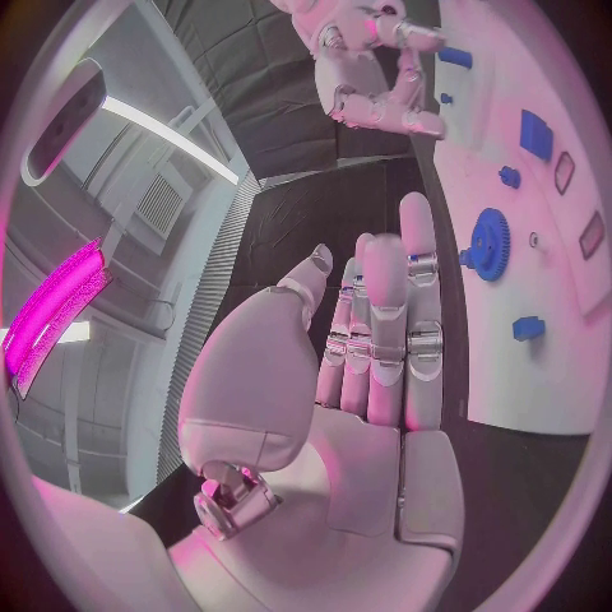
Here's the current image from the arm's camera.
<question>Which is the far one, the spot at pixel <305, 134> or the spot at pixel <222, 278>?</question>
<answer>the spot at pixel <222, 278></answer>
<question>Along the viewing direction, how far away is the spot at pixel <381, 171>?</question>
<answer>1.01 metres</answer>
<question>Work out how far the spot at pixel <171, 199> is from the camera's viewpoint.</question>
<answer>1.69 metres</answer>
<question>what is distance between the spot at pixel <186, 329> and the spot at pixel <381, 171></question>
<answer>2.03 metres</answer>
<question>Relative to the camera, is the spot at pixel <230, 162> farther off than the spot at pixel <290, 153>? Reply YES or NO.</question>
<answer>YES</answer>
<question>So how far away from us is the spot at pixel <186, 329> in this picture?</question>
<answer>1.48 metres</answer>
